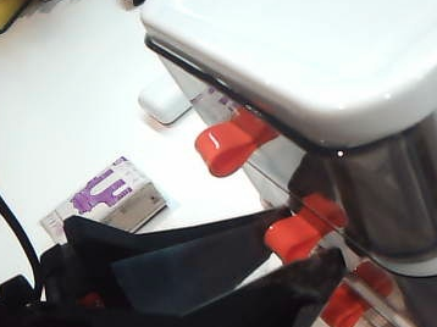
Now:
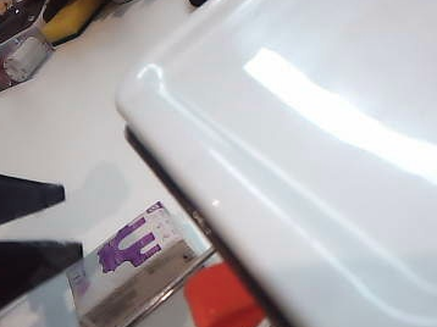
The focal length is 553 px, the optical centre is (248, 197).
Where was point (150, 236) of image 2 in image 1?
[120, 181]
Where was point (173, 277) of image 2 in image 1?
[142, 218]
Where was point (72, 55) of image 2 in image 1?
[0, 49]
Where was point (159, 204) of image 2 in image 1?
[123, 158]
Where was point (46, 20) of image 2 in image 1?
out of view
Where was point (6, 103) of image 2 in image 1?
out of view
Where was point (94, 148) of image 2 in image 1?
[41, 127]
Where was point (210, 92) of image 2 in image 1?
[223, 1]
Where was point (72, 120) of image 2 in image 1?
[12, 106]
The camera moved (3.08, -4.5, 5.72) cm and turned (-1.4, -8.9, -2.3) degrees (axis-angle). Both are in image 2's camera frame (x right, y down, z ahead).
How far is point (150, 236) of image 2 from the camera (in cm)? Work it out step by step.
Same point in image 1: (120, 181)
Lens distortion: small
Corrected for the turn = (120, 181) rotated by (1.4, 8.9, 2.3) degrees = (209, 165)
Parallax in y = 165 - 236 = -71 px
Pixels from centre = 165 - 197 = -32 px
Depth = (focal length × move down - pixels from centre × move ahead) / parallax = (553 × (-4.5) - (-32) × 5.72) / (-71) = (-2488.5 - (-183.04)) / (-71) = -2305.46 / (-71) = 32.5 cm
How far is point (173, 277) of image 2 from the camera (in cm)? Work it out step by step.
Same point in image 1: (142, 218)
Lens distortion: small
Corrected for the turn = (142, 218) rotated by (1.4, 8.9, 2.3) degrees = (229, 202)
Parallax in y = 202 - 277 = -75 px
Pixels from centre = 202 - 197 = 5 px
Depth = (focal length × move down - pixels from centre × move ahead) / parallax = (553 × (-4.5) - 5 × 5.72) / (-75) = (-2488.5 - 28.6) / (-75) = -2517.1 / (-75) = 33.6 cm
